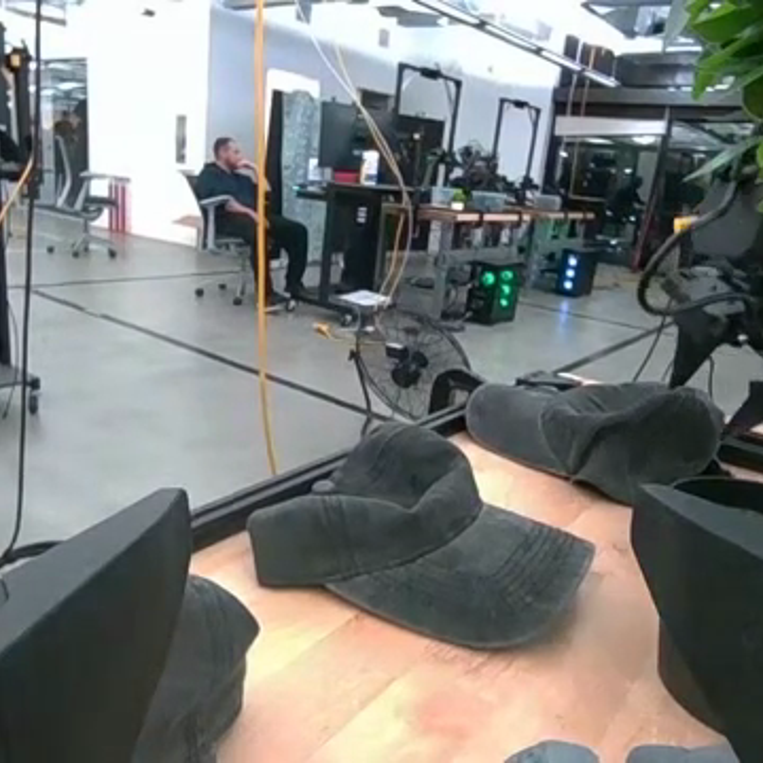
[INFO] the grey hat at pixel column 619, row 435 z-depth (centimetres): 57
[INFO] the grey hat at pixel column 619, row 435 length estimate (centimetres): 20
